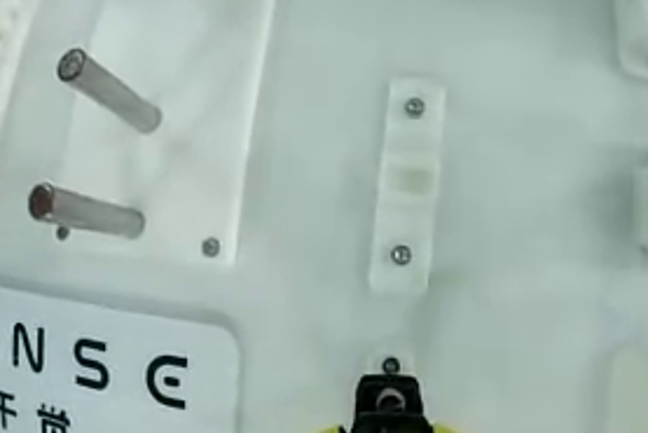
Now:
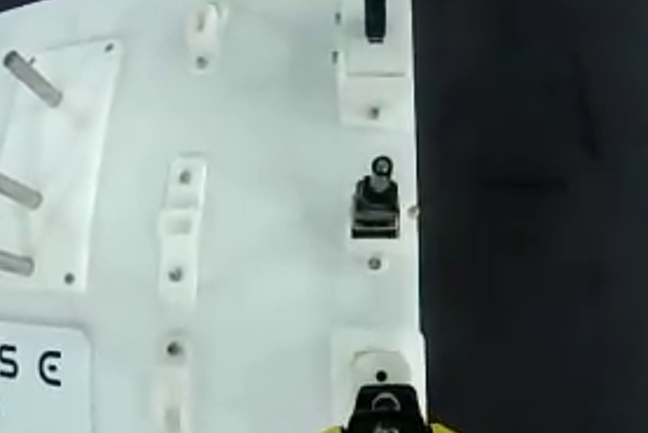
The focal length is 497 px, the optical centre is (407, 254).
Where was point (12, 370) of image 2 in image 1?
[100, 378]
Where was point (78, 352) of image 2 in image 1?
[218, 361]
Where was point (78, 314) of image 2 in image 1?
[220, 303]
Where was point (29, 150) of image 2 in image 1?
[138, 48]
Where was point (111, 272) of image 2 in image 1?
[280, 243]
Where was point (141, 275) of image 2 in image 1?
[334, 250]
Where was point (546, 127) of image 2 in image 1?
out of view
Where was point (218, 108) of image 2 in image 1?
[456, 20]
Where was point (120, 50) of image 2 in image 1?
out of view
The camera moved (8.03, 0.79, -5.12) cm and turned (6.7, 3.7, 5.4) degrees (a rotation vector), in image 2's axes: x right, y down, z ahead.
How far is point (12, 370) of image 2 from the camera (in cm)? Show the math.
Match in image 1: (100, 378)
Lens distortion: too large to triangulate
Estimated depth ≈ 16.4 cm
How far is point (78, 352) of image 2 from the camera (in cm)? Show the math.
Match in image 1: (218, 361)
Lens distortion: too large to triangulate
Estimated depth ≈ 17.0 cm
